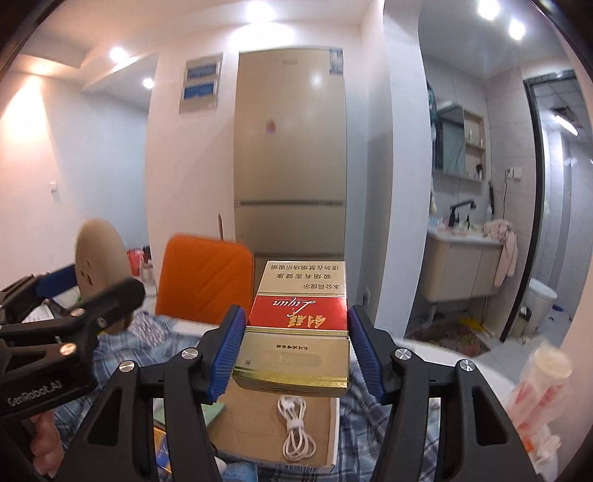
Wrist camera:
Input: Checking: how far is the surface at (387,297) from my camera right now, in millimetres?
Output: The depth is 1214 millimetres.
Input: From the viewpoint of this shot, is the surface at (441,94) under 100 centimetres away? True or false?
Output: false
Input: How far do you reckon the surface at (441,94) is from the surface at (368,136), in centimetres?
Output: approx 84.4 centimetres
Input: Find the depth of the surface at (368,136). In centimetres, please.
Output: Roughly 135.8 centimetres from the viewpoint.
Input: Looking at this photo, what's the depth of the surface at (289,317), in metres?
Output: 0.119 metres from the camera.
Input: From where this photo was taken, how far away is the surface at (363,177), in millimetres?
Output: Somewhere near 1475 millimetres.
